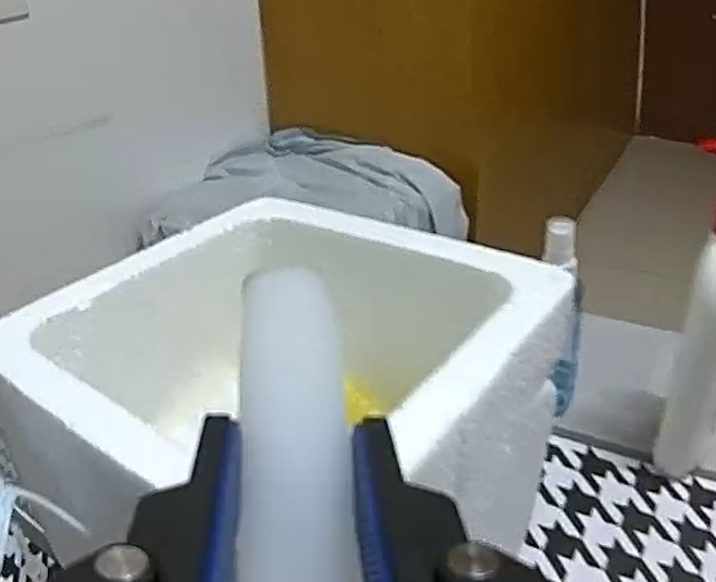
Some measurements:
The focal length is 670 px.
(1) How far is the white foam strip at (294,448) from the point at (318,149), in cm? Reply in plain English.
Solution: The distance separating the white foam strip at (294,448) and the point at (318,149) is roughly 154 cm.
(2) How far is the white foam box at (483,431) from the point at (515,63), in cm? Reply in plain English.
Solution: The distance separating the white foam box at (483,431) and the point at (515,63) is roughly 156 cm.
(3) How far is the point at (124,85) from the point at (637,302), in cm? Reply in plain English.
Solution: The distance separating the point at (124,85) and the point at (637,302) is roughly 163 cm.
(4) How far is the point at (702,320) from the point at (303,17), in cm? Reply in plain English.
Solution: The distance separating the point at (702,320) and the point at (303,17) is roughly 144 cm.
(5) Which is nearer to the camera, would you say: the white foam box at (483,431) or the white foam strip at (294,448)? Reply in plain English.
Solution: Comparing the white foam box at (483,431) and the white foam strip at (294,448), the smaller distance from the camera belongs to the white foam strip.
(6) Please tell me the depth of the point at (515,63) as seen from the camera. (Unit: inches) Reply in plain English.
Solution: The distance from the camera to the point at (515,63) is 63 in.
